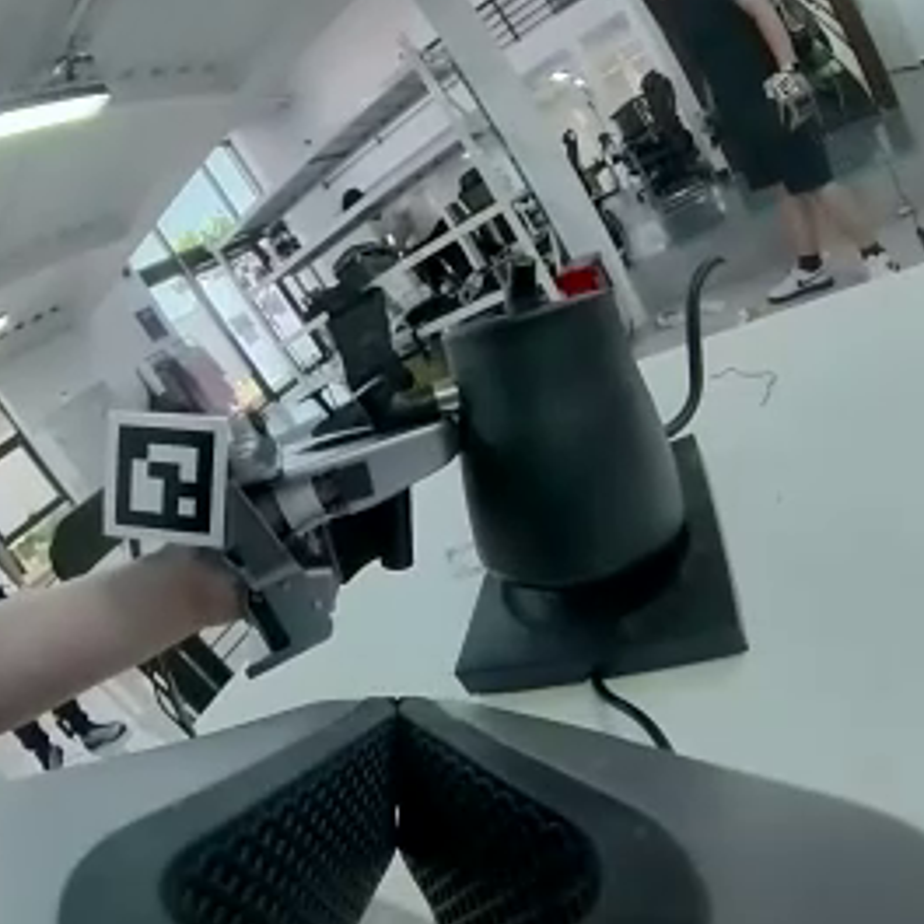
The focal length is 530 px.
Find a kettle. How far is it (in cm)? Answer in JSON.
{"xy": [561, 442], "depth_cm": 26.5}
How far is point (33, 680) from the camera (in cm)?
26.5
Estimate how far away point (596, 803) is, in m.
0.065
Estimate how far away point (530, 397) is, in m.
0.266
